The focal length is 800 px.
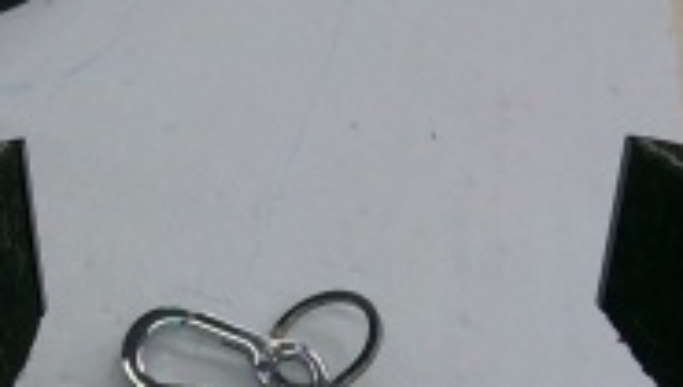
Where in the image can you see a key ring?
[326, 333]

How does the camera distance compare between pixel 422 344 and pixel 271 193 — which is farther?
pixel 271 193

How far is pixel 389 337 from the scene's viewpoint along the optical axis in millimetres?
204

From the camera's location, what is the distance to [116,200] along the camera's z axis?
0.712 feet

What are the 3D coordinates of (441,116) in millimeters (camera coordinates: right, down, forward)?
(32, -25, 270)

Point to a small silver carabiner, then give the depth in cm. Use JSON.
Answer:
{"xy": [215, 355], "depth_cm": 19.0}

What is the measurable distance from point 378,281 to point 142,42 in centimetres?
12.0

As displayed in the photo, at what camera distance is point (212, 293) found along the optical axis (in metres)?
0.202

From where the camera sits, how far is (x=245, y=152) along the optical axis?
240 mm

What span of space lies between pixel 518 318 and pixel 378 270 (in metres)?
0.039

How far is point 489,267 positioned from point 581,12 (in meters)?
0.148

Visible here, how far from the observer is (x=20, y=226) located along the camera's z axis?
9.7 cm

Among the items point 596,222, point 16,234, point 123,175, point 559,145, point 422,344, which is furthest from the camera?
point 559,145

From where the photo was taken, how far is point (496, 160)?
259 millimetres

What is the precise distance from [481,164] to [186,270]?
10.2 centimetres

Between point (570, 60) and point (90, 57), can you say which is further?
point (570, 60)

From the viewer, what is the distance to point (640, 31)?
32.8 centimetres

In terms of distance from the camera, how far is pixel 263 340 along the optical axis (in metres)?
0.194

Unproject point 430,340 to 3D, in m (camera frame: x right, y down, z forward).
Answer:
(0.022, 0.038, 0.205)
